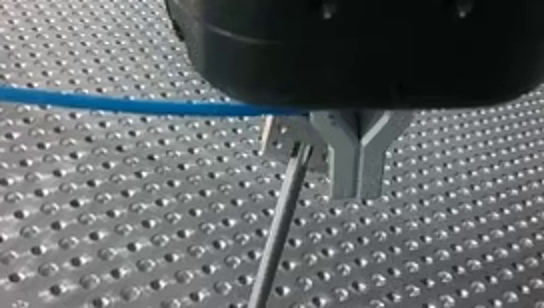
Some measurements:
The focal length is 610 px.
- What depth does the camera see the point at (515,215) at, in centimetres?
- 42.8 centimetres
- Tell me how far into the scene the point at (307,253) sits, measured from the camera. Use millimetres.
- 347 millimetres
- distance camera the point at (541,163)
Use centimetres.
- 50.3 centimetres
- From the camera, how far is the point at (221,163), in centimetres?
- 40.3 centimetres
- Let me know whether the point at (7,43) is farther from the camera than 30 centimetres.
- Yes
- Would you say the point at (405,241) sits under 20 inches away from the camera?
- Yes
